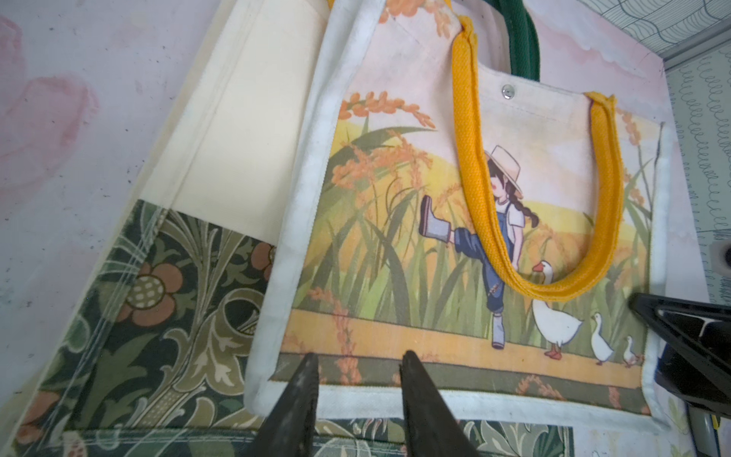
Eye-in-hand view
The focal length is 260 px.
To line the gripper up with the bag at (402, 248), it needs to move 27 mm to the right.
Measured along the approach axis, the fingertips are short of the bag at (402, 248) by 77 mm.
